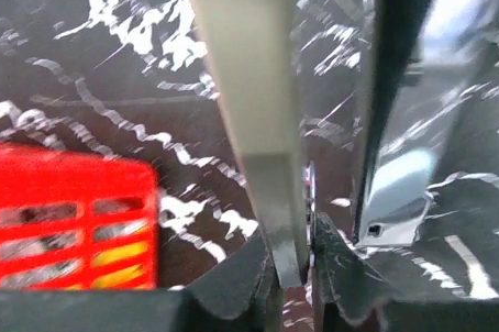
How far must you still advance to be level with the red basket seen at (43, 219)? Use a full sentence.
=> Along the gripper's pointing direction, the red basket seen at (43, 219) lies ahead of the fingertips by 2.9 cm.
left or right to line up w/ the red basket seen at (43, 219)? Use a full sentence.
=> The side of the gripper that the red basket seen at (43, 219) is on is the left.
